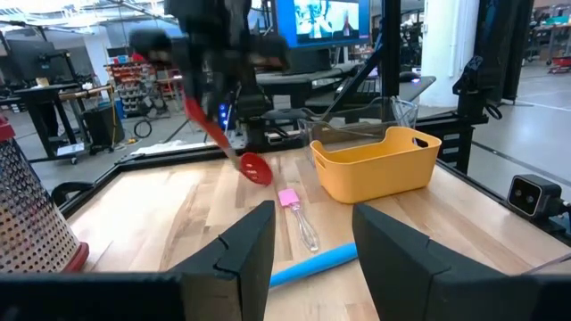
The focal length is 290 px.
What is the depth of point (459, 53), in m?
3.355
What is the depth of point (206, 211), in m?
0.516
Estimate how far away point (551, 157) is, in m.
2.147
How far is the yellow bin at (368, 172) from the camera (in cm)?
48.5
